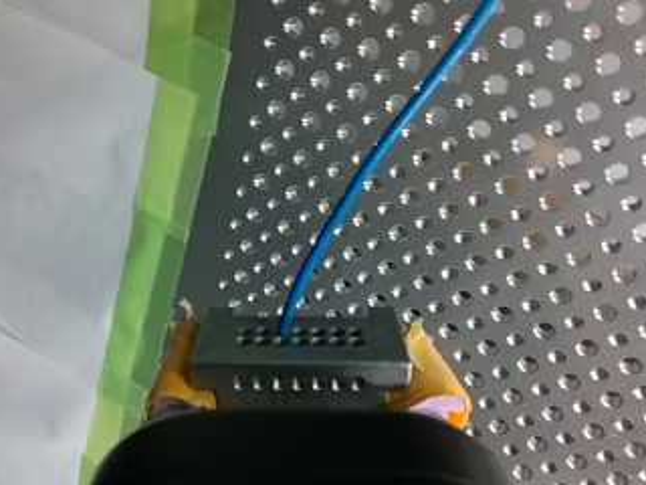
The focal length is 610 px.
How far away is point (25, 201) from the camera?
41.5 cm

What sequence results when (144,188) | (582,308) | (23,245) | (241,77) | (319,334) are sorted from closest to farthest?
(319,334), (582,308), (241,77), (144,188), (23,245)

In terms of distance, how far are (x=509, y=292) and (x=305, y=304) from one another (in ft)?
0.367

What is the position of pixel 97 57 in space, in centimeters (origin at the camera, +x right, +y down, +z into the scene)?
(-13.0, -10.7, 35.0)

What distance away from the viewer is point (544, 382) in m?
0.307

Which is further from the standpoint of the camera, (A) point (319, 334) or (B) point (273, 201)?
(B) point (273, 201)

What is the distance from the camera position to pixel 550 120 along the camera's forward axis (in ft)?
0.889

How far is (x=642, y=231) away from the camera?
27.3 centimetres

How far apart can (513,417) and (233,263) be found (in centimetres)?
17.4

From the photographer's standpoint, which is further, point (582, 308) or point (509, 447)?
point (509, 447)

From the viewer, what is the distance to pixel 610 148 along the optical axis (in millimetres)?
267

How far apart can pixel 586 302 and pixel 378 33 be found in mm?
157

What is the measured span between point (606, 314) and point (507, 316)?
44 mm

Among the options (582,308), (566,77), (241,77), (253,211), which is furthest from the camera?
(253,211)

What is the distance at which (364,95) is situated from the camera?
0.983 feet

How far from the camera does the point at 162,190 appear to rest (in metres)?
0.359

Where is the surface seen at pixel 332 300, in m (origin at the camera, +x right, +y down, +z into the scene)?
(0.005, 0.032, 0.338)

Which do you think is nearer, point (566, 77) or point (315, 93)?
point (566, 77)

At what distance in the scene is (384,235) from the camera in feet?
1.032

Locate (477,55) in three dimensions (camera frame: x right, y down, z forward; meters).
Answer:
(0.068, -0.082, 0.276)

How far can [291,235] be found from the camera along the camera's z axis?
1.099ft

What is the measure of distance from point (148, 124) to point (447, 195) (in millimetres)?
175

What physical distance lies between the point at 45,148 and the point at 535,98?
11.70 inches
